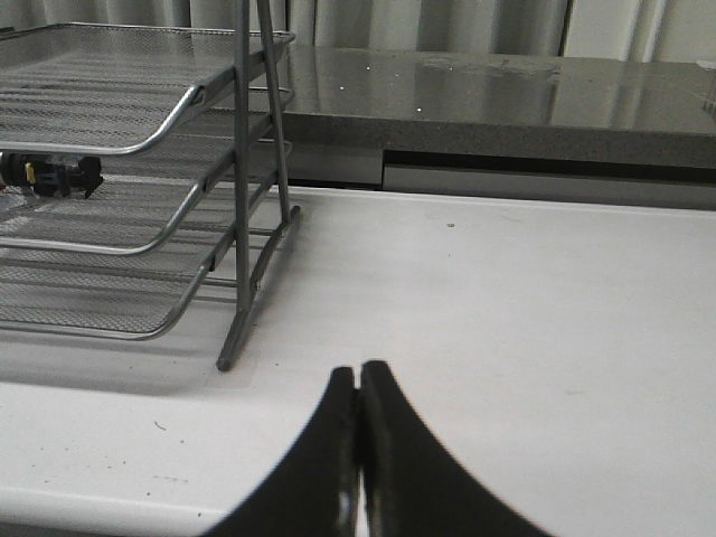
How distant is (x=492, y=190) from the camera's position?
2.264ft

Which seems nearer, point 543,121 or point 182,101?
point 182,101

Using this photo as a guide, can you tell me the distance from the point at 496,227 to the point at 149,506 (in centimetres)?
44.7

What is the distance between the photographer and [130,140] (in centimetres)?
32.1

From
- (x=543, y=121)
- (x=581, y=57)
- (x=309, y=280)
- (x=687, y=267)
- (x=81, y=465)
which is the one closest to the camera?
(x=81, y=465)

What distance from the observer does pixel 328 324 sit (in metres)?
0.45

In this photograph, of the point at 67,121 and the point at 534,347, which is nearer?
the point at 67,121

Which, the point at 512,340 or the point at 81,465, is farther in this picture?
the point at 512,340

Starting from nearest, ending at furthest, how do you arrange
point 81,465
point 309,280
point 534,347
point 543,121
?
point 81,465, point 534,347, point 309,280, point 543,121

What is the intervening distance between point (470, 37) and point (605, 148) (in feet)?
2.24

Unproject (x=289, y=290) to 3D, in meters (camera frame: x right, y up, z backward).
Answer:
(-0.058, -0.031, -0.490)

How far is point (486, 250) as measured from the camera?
1.867ft

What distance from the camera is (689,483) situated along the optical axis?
317mm

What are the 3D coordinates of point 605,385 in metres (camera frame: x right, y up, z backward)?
(0.176, -0.091, -0.390)

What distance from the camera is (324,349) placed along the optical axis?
1.369ft

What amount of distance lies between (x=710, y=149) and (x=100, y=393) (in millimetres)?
660

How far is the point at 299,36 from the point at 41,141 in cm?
100.3

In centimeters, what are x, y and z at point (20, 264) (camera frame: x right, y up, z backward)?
(-29.7, -0.8, -49.5)

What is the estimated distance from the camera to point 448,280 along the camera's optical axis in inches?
20.21

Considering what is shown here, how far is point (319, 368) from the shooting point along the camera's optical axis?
1.304 feet

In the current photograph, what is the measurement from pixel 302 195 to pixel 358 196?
70mm

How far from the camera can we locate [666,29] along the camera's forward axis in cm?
113.8

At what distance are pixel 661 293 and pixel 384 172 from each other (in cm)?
33.7
